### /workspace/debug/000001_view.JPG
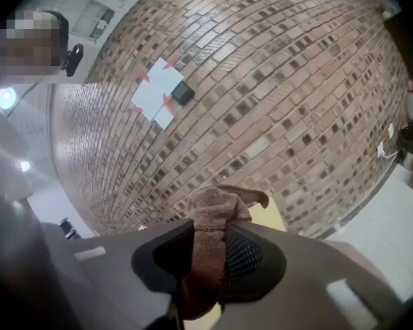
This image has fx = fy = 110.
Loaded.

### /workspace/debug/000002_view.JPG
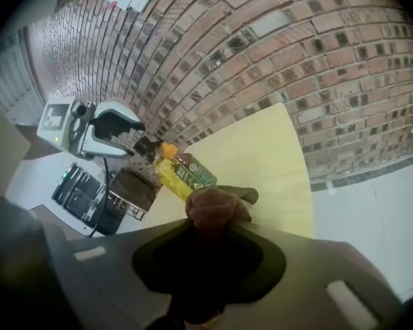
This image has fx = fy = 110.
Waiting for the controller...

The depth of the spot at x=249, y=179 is 232 millimeters.
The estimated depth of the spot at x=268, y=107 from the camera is 360 millimeters.
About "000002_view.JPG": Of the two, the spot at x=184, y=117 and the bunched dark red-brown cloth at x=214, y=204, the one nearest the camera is the bunched dark red-brown cloth at x=214, y=204.
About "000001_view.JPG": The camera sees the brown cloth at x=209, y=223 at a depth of 85 millimeters.
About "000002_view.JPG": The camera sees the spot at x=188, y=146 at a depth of 732 millimeters.
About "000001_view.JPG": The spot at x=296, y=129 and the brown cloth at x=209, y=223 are 547 millimeters apart.
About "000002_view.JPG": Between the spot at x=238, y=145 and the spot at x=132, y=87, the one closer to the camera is the spot at x=238, y=145.
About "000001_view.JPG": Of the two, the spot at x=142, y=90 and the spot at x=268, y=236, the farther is the spot at x=142, y=90.
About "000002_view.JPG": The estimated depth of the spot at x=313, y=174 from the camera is 520 millimeters.
